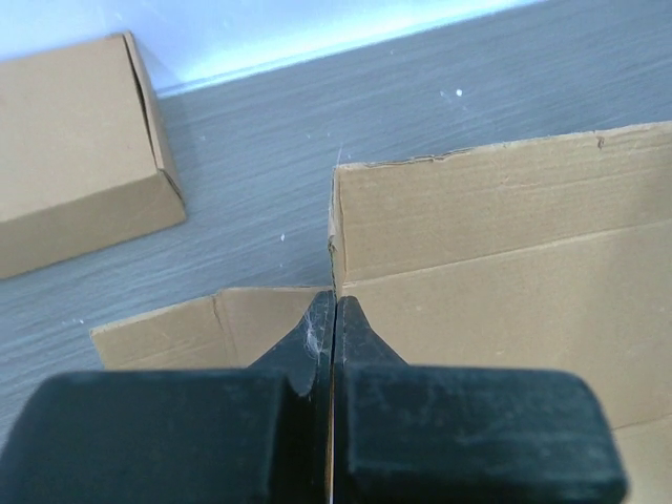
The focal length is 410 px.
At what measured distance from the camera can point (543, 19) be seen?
1.675 feet

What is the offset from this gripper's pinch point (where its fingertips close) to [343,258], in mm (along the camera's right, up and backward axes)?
(6, 15, -38)

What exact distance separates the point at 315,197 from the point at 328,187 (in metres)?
0.017

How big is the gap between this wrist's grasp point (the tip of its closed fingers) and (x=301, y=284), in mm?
215

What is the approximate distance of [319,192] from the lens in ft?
1.315

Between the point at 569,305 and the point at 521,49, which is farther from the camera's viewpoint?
the point at 521,49

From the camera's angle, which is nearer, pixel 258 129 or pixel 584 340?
pixel 584 340

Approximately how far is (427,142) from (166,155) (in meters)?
0.258

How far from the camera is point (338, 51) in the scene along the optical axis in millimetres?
481

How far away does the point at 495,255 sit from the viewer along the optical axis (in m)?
0.206

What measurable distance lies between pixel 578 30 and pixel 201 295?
1.772 ft

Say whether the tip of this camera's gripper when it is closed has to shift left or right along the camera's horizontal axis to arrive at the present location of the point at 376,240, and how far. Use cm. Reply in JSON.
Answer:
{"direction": "right", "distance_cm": 2.1}

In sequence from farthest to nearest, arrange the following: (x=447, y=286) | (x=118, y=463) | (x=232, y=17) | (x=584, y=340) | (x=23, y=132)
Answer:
(x=232, y=17)
(x=23, y=132)
(x=584, y=340)
(x=447, y=286)
(x=118, y=463)

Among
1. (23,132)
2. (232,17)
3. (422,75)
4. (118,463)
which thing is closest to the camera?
(118,463)

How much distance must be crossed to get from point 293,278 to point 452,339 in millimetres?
172

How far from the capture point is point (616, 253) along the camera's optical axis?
218 mm

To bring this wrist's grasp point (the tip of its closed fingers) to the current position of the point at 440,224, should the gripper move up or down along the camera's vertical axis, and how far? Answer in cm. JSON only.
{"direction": "up", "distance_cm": 3.1}

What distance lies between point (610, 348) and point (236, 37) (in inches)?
17.74

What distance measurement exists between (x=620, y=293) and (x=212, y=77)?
0.443m

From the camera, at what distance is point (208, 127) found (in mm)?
432

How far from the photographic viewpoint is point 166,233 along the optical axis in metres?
0.380

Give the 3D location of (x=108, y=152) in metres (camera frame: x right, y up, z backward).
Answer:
(-0.191, 0.085, -0.341)

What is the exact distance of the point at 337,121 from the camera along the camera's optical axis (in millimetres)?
438

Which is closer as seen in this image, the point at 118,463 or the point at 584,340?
the point at 118,463

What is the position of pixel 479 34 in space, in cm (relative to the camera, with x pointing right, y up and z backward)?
(17.4, 26.8, -49.7)

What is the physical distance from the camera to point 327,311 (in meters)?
0.125

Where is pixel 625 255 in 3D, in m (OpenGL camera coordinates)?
(0.156, -0.001, -0.219)
